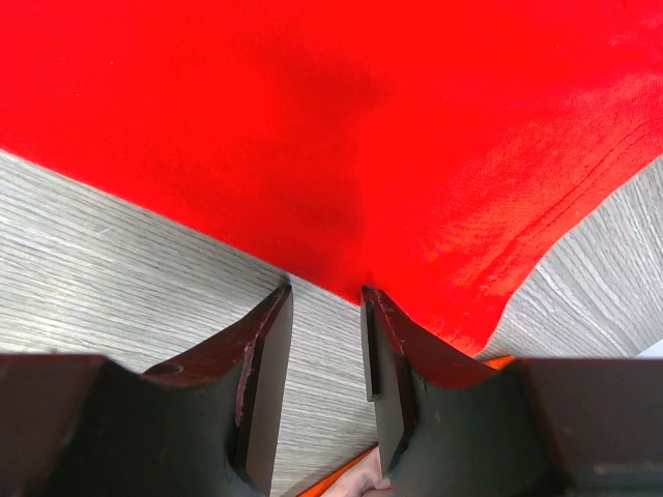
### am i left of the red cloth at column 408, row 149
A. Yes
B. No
A

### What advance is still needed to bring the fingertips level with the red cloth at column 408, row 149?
2.2 cm

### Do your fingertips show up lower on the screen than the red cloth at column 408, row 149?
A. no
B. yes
B

